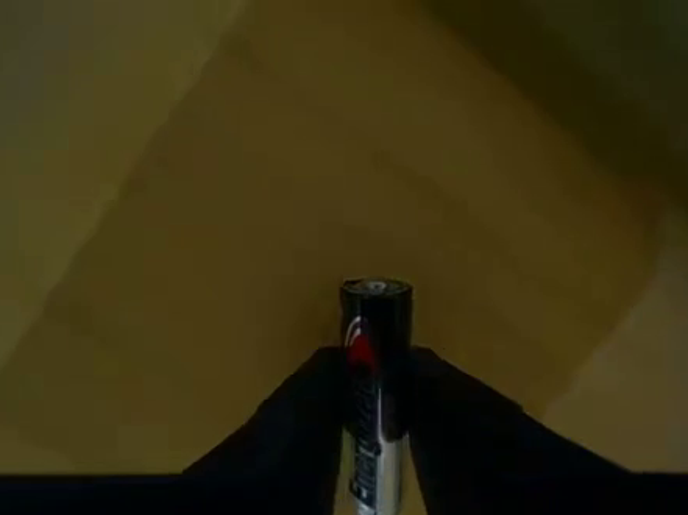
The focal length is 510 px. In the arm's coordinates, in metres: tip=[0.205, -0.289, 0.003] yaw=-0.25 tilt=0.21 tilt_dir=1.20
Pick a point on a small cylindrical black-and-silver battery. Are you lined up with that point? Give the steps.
Small cylindrical black-and-silver battery: pixel (375, 298)
Going straight down, the gripper lands at: (372, 369)
Offset right in the picture ≈ -0.002 m
Offset up in the picture ≈ 0.018 m
Picture right, in the arm's axes = (cos(yaw), sin(yaw)) = (cos(-0.25), sin(-0.25)) = (0.969, -0.247)
Picture up, in the arm's axes = (-sin(yaw), cos(yaw)) = (0.247, 0.969)
Move = offset right × picture right + offset up × picture up = -0.002 × (0.969, -0.247) + 0.018 × (0.247, 0.969) = (0.003, 0.018) m
Goal = tip + move = (0.205, -0.289) + (0.003, 0.018) = (0.208, -0.271) m
Length of the move = √(0.003² + 0.018²) = 0.018 m
Lined up (within 0.02 m)? 0.018 < 0.02, so yes
